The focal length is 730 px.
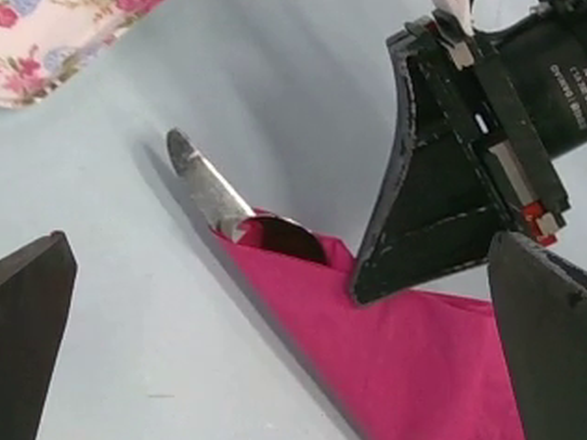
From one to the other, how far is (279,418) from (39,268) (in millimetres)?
244

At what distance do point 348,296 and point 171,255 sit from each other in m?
0.087

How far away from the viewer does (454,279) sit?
1.389ft

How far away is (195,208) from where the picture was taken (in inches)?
14.28

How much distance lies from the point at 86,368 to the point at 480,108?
202 mm

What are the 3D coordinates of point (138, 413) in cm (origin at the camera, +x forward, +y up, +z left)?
(32.9, -8.5, 6.9)

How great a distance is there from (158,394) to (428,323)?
5.24 inches

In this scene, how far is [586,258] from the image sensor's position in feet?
1.564

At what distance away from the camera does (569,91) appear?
0.281 meters

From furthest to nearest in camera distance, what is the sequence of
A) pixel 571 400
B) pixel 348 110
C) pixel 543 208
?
pixel 348 110
pixel 543 208
pixel 571 400

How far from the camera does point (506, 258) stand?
142 mm

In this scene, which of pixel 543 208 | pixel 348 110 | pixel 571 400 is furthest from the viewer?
pixel 348 110

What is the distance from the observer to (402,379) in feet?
1.189

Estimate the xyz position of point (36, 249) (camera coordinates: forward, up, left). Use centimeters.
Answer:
(13.5, -0.5, 4.8)

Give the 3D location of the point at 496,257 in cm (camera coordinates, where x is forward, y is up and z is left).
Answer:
(14.9, -0.7, -4.1)

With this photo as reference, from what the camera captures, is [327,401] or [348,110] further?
[348,110]

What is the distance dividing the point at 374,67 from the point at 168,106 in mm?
135

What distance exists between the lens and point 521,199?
289 millimetres

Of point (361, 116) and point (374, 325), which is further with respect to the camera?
point (361, 116)

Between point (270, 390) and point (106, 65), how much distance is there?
0.180 m

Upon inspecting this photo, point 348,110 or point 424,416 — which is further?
point 348,110

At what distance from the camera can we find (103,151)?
1.143 feet

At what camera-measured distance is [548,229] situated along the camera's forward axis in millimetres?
292
